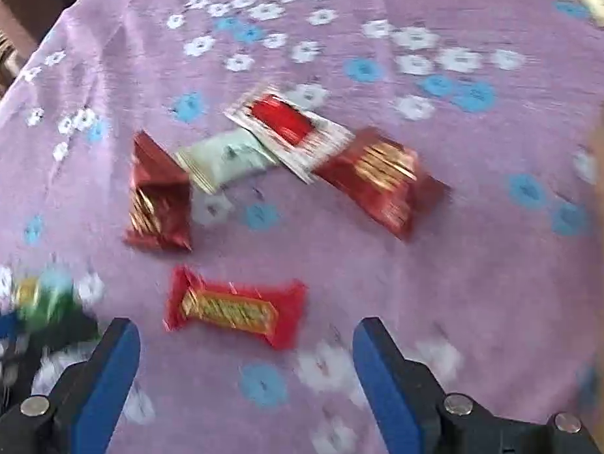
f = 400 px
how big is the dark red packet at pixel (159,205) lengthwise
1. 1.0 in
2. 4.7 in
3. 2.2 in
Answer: 3
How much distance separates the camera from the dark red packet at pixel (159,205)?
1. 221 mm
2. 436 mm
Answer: 1
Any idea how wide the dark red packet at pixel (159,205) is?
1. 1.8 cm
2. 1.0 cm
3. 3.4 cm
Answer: 3
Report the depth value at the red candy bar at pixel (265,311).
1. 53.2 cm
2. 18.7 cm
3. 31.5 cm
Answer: 2
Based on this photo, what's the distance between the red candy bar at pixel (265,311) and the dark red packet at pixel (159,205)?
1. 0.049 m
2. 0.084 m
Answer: 2
